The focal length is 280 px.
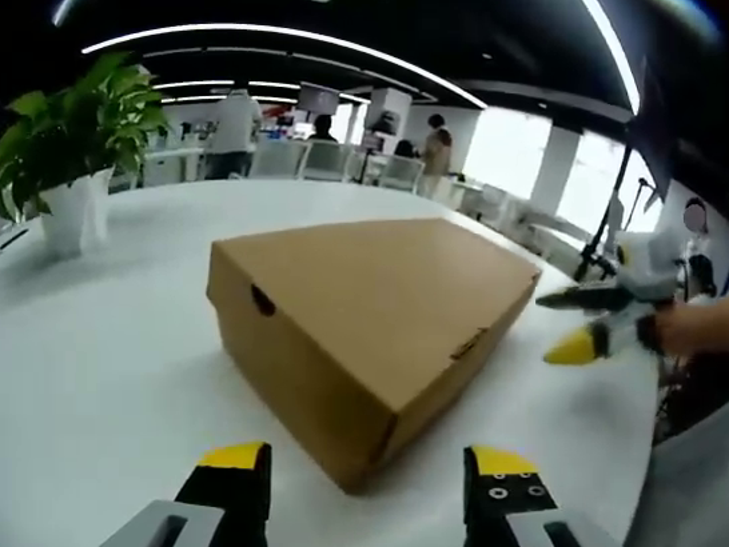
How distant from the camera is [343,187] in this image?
1.030 meters

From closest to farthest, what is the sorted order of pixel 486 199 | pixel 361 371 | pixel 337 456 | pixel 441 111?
pixel 361 371 → pixel 337 456 → pixel 486 199 → pixel 441 111

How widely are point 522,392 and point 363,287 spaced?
0.204 m

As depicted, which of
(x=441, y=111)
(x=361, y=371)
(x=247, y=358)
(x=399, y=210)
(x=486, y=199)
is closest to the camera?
(x=361, y=371)

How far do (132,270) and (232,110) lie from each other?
2.476 metres

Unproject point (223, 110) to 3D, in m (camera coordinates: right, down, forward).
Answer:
(-1.255, -1.542, 2.027)

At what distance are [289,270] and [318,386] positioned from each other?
0.221 ft

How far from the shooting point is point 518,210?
4.072m

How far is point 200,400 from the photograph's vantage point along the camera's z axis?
0.157m

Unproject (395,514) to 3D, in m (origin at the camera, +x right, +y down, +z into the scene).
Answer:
(0.018, 0.135, 0.116)

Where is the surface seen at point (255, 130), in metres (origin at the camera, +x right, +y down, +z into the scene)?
(-1.037, -1.430, 2.350)

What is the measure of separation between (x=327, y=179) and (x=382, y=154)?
1242 mm

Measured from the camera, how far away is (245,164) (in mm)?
2289

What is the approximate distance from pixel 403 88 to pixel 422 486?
6.383m

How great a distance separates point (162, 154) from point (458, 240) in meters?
3.056

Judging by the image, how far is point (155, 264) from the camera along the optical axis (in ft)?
0.993

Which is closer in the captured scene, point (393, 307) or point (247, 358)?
point (393, 307)

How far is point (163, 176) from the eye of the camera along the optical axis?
7.275ft

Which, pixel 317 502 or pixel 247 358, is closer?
pixel 317 502

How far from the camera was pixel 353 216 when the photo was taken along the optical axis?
0.648 meters

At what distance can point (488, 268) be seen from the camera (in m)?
0.232

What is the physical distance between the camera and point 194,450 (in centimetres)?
12.3

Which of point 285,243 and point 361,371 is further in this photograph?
point 285,243
